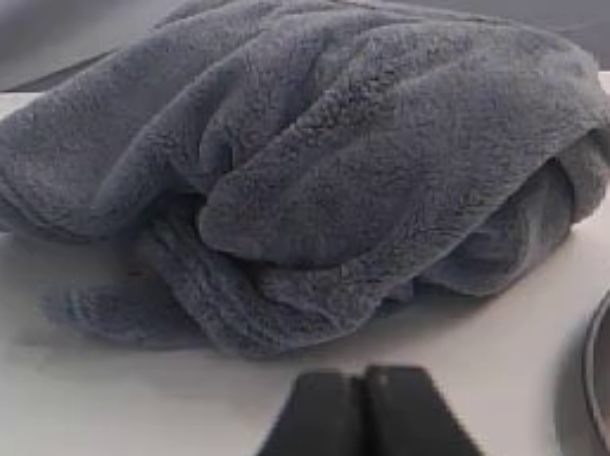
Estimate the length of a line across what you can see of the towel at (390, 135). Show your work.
True size ≈ 23.9 cm
Opposite edges: (39, 236), (598, 76)
Apparent size = √((598 − 39)² + (236 − 76)²) = 581 px
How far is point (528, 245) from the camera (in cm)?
45.4
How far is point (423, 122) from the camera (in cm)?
41.2
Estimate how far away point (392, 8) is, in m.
0.48
